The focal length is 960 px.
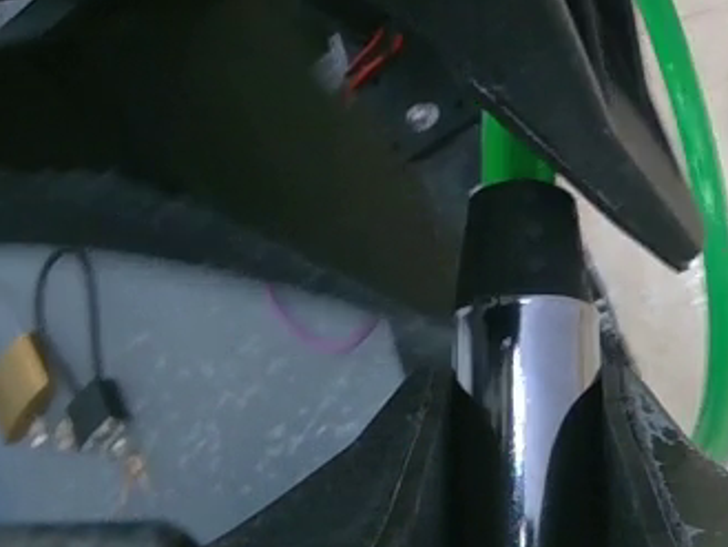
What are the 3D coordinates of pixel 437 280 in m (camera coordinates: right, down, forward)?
(0.013, 0.001, 0.163)

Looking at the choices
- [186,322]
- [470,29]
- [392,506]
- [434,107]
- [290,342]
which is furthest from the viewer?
[186,322]

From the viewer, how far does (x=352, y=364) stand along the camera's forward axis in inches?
19.48

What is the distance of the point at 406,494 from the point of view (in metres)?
0.093

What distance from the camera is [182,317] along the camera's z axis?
58.4cm

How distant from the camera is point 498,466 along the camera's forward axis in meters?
0.127

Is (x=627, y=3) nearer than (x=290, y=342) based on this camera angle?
Yes

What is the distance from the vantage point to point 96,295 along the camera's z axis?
0.639 meters

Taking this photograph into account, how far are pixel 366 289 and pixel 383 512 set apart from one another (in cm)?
6.3

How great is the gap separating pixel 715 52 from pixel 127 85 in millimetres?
320

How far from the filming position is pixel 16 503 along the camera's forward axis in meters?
0.670

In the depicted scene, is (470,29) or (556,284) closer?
(470,29)

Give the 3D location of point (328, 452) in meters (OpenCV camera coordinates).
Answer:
(-0.015, 0.090, 0.499)

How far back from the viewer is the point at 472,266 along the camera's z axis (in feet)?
0.467

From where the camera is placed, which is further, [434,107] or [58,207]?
[434,107]

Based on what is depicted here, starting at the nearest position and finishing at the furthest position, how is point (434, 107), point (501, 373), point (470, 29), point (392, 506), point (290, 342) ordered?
1. point (392, 506)
2. point (470, 29)
3. point (501, 373)
4. point (434, 107)
5. point (290, 342)

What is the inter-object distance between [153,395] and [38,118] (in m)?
0.490

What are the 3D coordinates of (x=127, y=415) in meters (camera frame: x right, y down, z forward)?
(-0.135, 0.082, 0.604)

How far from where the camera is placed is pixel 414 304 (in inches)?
6.12

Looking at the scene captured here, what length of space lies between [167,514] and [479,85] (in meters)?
0.496

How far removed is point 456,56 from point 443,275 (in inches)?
2.30

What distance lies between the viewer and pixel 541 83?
11.9 cm
